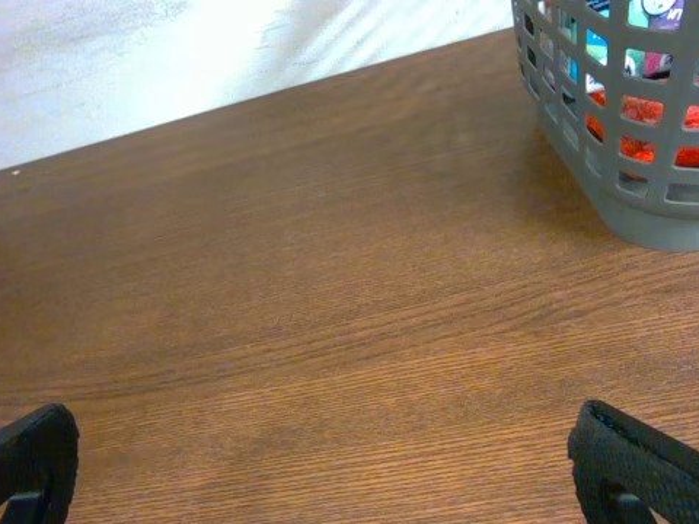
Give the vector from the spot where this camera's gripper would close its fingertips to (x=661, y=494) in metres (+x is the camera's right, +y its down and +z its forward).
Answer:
(0.049, 0.001, -0.024)

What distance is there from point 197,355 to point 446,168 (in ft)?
0.797

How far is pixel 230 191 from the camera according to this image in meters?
0.452

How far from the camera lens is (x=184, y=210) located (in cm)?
44.9

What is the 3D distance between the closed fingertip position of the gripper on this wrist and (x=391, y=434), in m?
0.159

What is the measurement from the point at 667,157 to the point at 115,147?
0.597 m

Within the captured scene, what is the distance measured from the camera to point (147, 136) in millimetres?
599

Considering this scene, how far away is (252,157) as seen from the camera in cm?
48.9

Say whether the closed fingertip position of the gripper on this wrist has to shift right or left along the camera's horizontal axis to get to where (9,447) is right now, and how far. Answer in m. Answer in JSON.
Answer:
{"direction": "left", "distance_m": 0.051}

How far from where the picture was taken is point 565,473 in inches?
8.27

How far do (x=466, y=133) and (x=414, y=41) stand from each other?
0.209 metres

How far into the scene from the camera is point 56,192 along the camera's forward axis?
21.73 inches

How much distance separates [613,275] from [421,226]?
13.0 centimetres

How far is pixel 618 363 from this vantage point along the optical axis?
240 mm

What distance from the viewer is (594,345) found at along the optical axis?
250mm

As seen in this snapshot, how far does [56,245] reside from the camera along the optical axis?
1.525 feet

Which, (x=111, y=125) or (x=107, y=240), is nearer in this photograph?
(x=107, y=240)

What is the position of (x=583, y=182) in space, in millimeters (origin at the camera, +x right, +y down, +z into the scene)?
(162, -55, 328)

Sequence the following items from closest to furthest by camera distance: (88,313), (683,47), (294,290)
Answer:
(683,47) → (294,290) → (88,313)

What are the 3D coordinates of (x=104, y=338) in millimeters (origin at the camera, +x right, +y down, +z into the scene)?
(-183, 57, 348)

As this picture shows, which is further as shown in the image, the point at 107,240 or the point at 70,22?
the point at 70,22

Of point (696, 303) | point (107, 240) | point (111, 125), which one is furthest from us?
point (111, 125)

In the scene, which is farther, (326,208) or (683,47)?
(326,208)

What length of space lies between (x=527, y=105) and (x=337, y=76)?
251 mm

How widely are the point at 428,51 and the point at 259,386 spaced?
0.460m

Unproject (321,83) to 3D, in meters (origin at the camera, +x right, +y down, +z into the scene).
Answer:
(-0.035, -0.218, 0.578)

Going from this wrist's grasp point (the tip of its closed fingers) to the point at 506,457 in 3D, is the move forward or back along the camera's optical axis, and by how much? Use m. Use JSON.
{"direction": "forward", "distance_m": 0.126}
